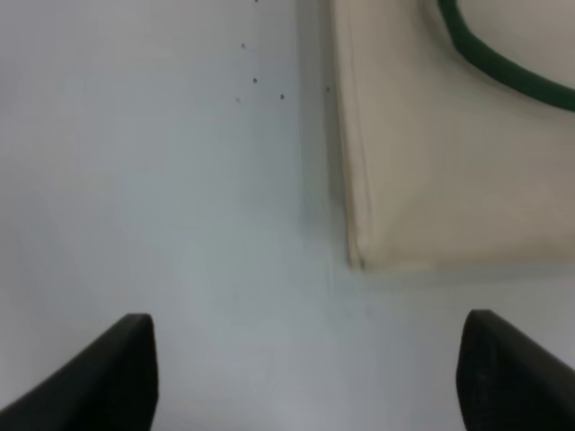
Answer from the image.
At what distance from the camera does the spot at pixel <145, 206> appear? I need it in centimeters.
38.6 cm
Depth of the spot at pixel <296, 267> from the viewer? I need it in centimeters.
38.5 cm
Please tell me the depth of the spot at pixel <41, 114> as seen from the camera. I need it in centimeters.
39.0 cm
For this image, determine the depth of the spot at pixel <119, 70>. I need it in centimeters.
39.3 cm
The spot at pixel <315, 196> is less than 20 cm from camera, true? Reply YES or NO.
NO
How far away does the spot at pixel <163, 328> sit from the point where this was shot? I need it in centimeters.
38.3 cm
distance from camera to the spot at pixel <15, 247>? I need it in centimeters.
38.4 cm
